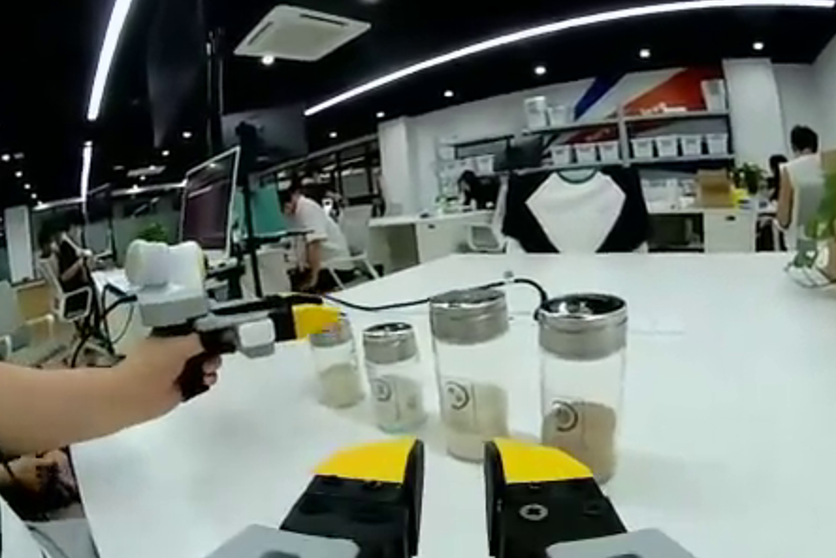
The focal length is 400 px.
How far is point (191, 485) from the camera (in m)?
0.229
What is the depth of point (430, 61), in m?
4.111
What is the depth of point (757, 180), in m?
2.286
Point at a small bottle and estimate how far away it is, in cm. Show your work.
Position in the image: (392, 351)
Endpoints: (370, 381), (422, 372)
Size in the image = sqrt((422 - 370)**2 + (381 - 372)**2) = 53 px
Real size ~ 4.4 cm
Depth = focal length * real size / size in the image = 400 * 4.4 / 53 = 33.2 cm
